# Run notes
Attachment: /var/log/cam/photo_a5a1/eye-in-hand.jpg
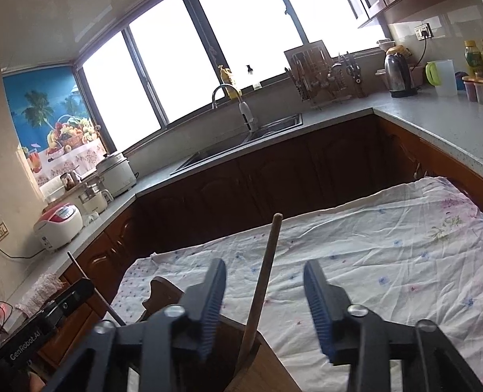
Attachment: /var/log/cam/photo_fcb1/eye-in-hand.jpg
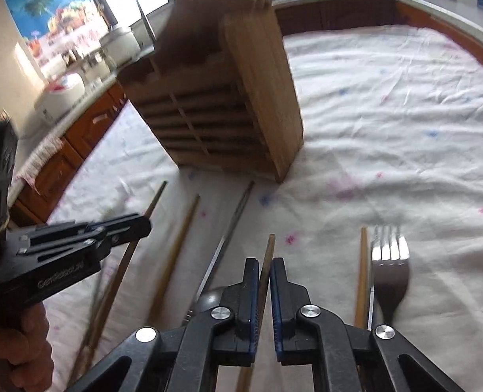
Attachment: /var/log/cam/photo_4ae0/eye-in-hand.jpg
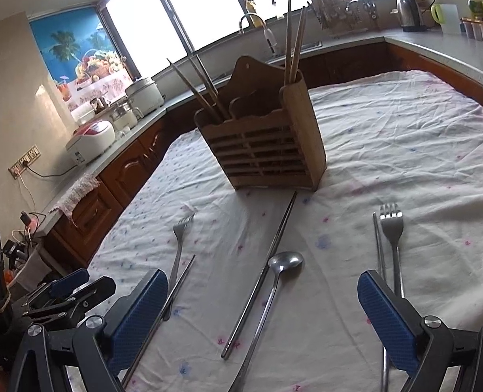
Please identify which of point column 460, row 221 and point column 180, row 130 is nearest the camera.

point column 460, row 221

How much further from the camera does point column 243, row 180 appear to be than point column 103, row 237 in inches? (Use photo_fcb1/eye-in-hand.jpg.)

approximately 3.2in

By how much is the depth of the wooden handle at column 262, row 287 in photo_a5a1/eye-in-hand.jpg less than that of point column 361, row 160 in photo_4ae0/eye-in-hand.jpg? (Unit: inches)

7.2in

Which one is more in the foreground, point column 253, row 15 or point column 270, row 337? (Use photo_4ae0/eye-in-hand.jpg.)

point column 270, row 337

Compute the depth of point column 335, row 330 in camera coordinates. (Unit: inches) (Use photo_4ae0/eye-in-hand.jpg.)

approximately 6.4in

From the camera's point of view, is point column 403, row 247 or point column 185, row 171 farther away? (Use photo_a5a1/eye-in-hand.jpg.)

point column 185, row 171

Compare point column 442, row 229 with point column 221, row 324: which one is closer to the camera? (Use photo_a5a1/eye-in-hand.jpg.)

point column 221, row 324

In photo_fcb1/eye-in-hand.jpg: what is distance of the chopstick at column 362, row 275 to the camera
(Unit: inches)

approximately 5.3in

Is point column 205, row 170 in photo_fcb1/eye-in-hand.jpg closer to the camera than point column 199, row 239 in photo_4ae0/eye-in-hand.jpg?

yes

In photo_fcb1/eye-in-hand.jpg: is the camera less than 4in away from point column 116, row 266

no

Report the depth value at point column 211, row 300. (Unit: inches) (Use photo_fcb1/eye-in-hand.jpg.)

approximately 6.3in

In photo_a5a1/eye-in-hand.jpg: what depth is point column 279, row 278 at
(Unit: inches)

approximately 14.8in

